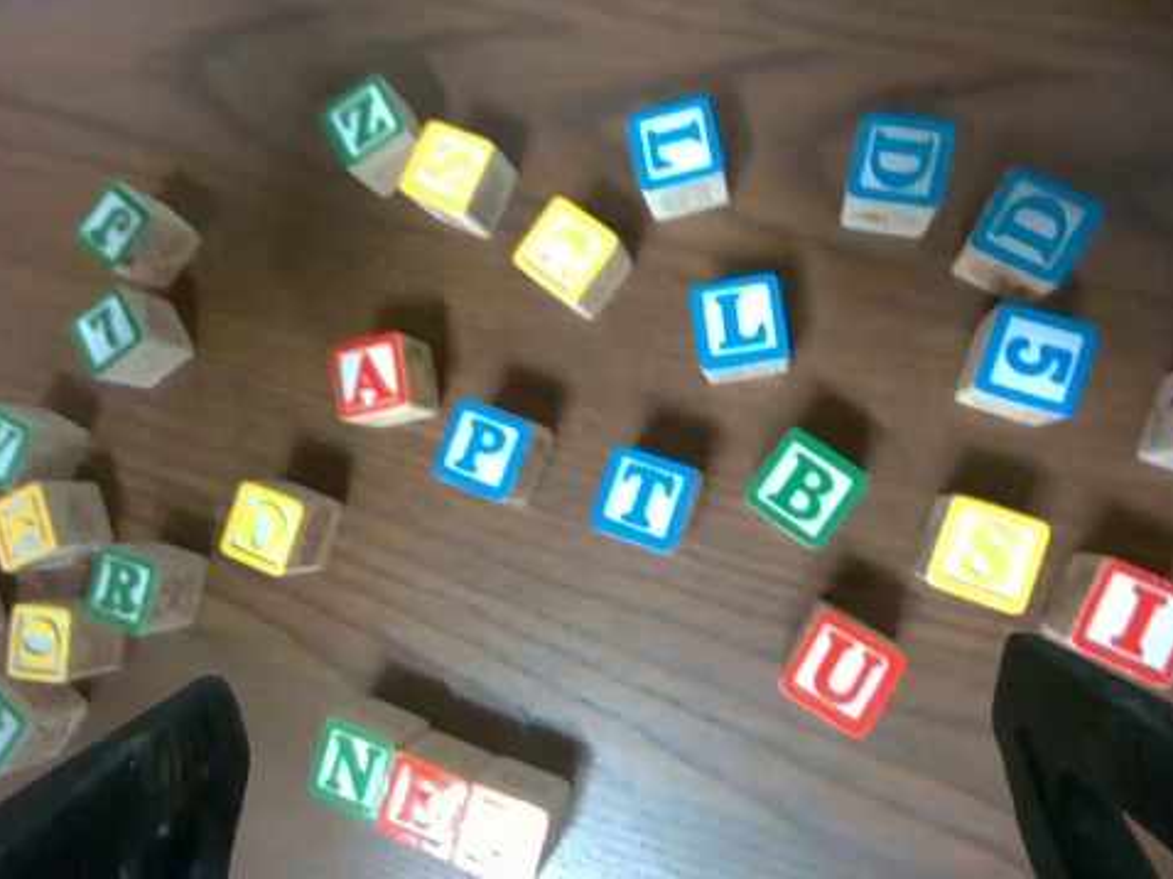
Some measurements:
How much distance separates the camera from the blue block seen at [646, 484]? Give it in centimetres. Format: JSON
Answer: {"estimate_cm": 27.4}
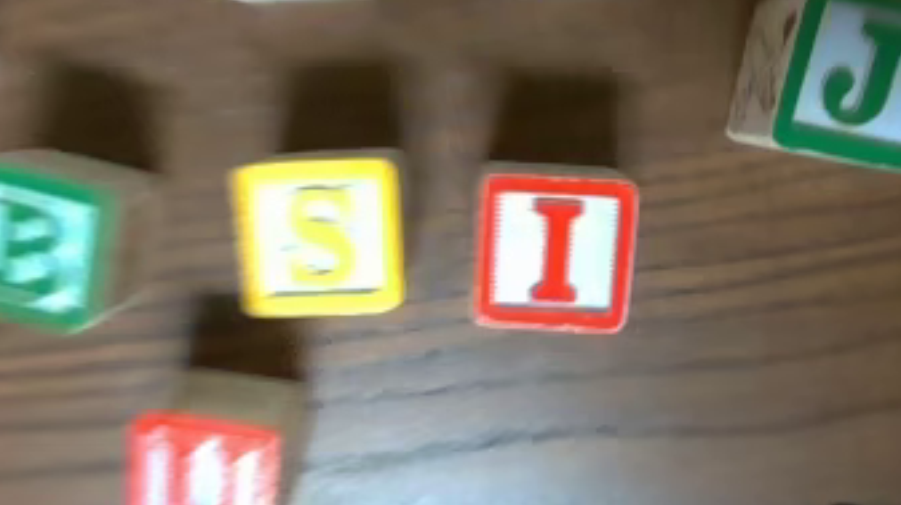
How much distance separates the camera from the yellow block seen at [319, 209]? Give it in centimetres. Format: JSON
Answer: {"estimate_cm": 16.8}
